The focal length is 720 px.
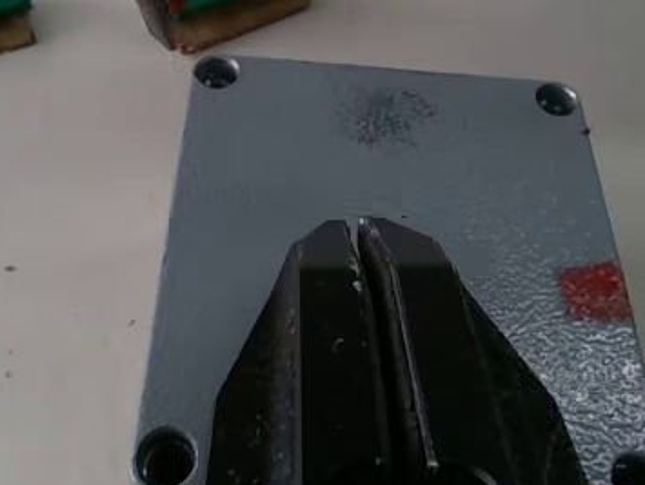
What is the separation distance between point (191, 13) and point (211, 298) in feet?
0.412

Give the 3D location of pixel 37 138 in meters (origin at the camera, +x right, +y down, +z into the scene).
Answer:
(-0.075, -0.027, 0.182)

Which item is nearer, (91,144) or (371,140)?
(371,140)

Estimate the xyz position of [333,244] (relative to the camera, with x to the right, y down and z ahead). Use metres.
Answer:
(0.001, 0.000, 0.097)

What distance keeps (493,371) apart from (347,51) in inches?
6.06

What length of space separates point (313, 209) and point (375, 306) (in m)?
0.028

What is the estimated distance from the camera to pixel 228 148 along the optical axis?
0.376 ft

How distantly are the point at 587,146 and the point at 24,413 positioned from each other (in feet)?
0.404

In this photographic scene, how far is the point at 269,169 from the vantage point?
0.113 metres

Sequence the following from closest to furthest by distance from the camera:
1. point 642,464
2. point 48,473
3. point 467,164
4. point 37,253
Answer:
1. point 642,464
2. point 467,164
3. point 48,473
4. point 37,253

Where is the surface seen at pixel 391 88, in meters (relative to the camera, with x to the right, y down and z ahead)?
(0.012, -0.028, 0.128)

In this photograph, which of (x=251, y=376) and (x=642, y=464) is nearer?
(x=251, y=376)

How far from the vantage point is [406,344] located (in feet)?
0.235

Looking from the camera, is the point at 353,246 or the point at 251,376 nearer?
the point at 251,376

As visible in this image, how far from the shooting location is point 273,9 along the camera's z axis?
0.208 m

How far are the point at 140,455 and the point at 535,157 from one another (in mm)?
82

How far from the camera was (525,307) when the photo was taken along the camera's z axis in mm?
108

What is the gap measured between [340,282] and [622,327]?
0.051 metres

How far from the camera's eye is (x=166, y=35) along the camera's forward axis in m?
0.199

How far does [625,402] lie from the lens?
0.343ft

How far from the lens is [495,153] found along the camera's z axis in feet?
0.413

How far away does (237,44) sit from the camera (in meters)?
0.205

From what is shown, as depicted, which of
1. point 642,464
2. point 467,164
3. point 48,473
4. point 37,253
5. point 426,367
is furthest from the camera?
point 37,253
